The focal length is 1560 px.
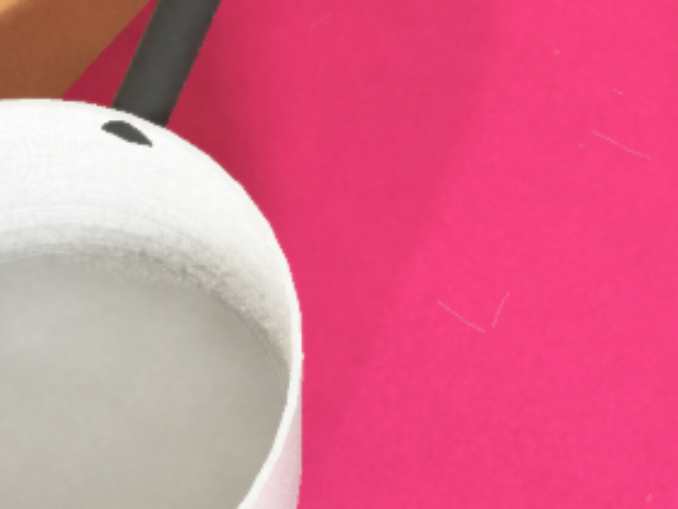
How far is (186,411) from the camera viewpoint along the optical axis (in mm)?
627

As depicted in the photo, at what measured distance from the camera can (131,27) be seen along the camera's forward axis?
28.27 inches

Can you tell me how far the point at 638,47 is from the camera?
712 millimetres

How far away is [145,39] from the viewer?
22.51 inches

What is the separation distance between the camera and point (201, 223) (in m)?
0.596
